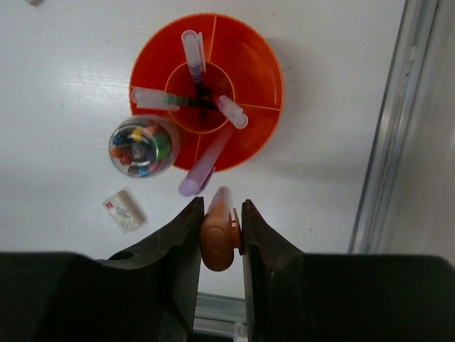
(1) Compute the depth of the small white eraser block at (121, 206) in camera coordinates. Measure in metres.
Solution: 0.384 meters
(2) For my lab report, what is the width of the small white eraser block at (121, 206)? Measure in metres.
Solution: 0.037 meters
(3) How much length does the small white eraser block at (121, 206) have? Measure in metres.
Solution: 0.055 meters
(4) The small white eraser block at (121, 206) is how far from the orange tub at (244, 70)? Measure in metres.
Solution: 0.243 meters
